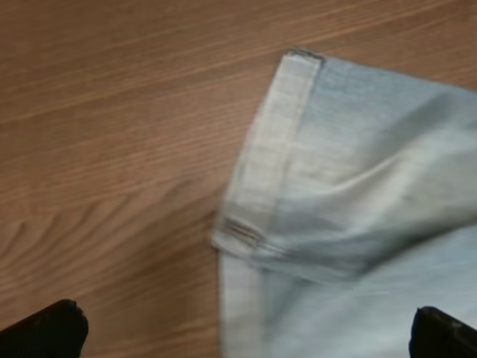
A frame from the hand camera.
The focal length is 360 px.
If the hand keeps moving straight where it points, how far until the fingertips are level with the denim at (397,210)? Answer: 21.2 centimeters.
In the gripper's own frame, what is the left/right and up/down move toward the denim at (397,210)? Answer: Right by 13.5 centimeters; down by 8.3 centimeters.
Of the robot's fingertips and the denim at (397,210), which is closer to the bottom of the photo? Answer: The robot's fingertips.
